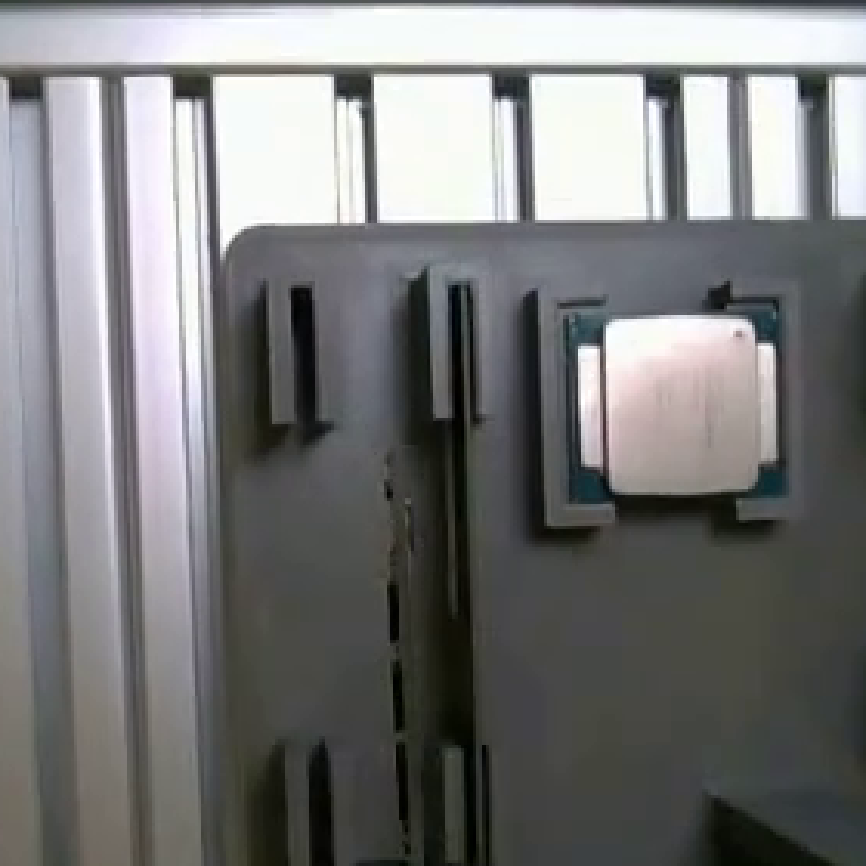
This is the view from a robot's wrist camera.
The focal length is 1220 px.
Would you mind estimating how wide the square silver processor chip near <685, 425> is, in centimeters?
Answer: 3.8
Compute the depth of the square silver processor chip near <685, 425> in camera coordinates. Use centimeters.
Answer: 28.8
